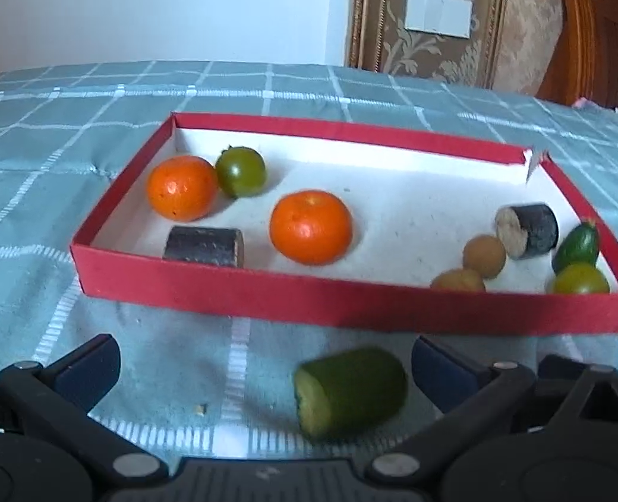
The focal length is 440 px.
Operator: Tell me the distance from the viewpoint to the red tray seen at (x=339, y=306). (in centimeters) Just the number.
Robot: 19.9
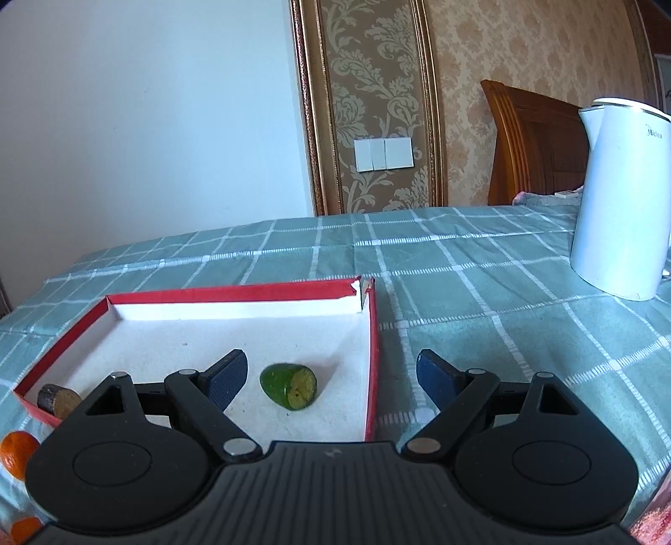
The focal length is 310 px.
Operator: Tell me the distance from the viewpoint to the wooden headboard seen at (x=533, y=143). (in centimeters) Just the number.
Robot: 86.4
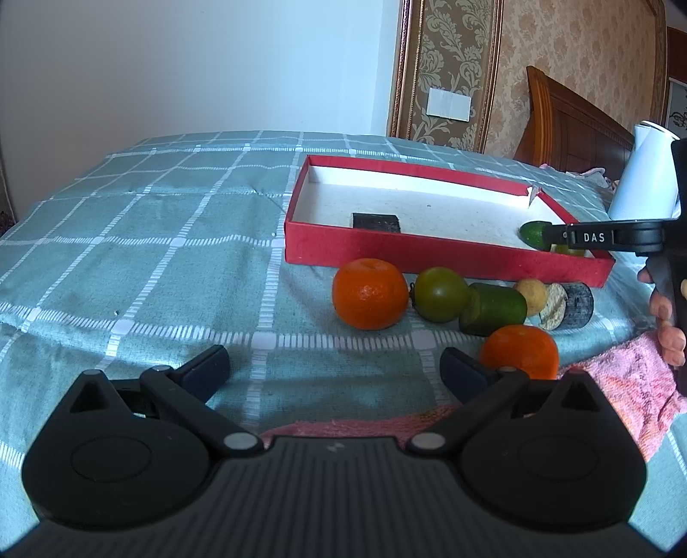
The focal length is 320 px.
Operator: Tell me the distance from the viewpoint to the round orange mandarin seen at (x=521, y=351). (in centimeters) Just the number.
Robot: 13.2
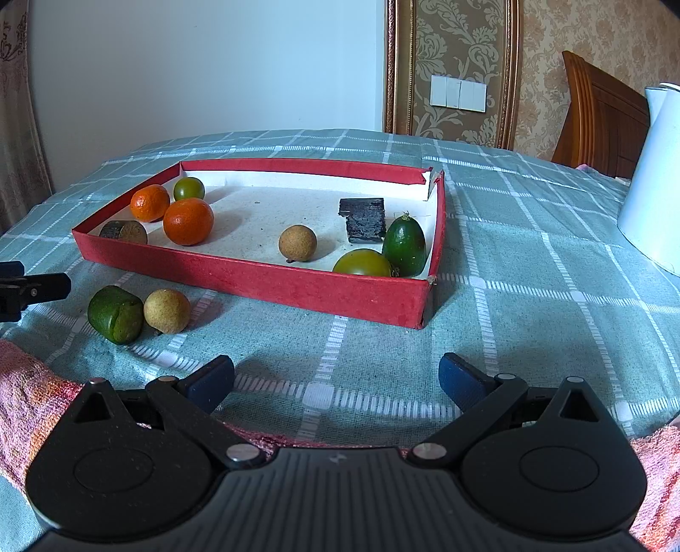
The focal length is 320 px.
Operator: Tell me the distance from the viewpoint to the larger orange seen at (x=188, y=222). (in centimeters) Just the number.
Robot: 23.4
